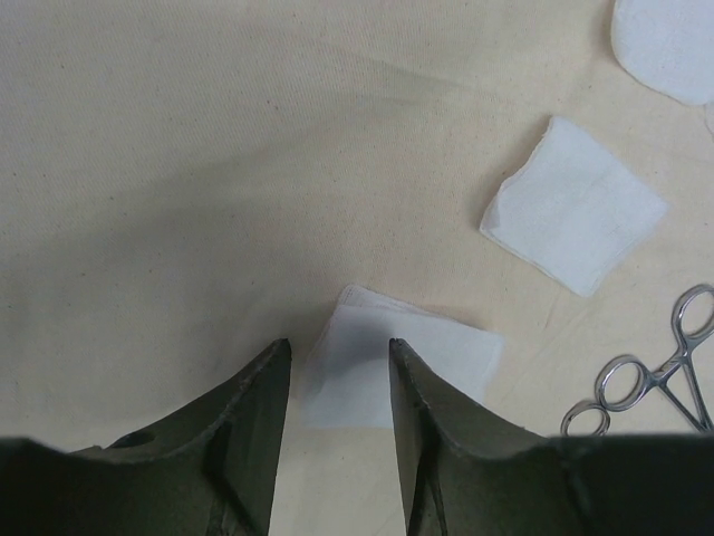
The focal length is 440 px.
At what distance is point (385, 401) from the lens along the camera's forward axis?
0.167 m

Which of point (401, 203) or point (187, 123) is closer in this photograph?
point (187, 123)

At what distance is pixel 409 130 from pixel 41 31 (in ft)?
0.310

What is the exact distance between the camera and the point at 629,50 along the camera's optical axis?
142 millimetres

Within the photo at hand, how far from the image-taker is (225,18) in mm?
107

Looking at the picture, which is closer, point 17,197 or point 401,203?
point 17,197

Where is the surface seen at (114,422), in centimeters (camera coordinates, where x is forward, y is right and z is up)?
(13.9, -8.1, -4.9)

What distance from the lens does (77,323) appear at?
0.410 feet

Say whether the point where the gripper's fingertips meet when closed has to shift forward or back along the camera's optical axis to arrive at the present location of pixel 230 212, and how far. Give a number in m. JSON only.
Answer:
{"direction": "back", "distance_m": 0.022}

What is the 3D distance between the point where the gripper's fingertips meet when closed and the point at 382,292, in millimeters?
23

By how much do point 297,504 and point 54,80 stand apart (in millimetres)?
163

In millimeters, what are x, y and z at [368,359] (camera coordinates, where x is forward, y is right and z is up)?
(158, 2, -32)

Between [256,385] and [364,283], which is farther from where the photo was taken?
[364,283]

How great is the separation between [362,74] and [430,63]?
0.069 feet

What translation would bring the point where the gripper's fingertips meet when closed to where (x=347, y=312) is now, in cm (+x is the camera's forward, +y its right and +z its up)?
(0.1, 0.2, 1.1)

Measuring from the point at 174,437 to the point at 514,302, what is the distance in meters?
0.133

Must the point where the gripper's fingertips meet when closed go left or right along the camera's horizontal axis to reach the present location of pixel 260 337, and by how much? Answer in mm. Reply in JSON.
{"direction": "left", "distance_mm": 26}

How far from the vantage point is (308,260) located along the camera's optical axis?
0.454 ft

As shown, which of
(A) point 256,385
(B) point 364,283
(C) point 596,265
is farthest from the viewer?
(C) point 596,265

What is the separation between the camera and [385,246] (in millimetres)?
144

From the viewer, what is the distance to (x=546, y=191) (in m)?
0.149

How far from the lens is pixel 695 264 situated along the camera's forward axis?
0.622ft

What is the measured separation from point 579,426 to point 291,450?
0.453 feet

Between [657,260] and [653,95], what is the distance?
6.9 centimetres

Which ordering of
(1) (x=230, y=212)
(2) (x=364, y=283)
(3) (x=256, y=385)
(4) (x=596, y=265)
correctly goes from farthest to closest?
(4) (x=596, y=265)
(2) (x=364, y=283)
(1) (x=230, y=212)
(3) (x=256, y=385)

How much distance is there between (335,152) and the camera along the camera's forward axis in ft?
0.421

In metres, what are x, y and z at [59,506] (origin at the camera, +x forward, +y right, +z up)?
(0.038, -0.027, -0.021)
